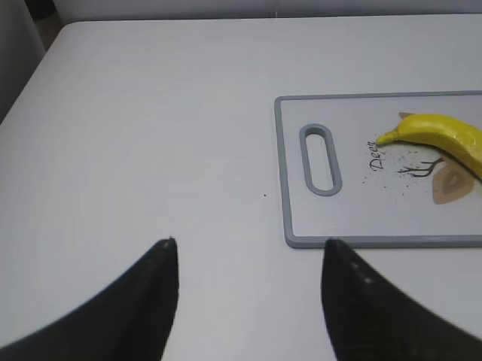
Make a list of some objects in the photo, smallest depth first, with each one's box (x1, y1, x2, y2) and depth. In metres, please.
1. white cutting board: [275, 92, 482, 247], 0.395 m
2. yellow banana: [376, 114, 482, 178], 0.410 m

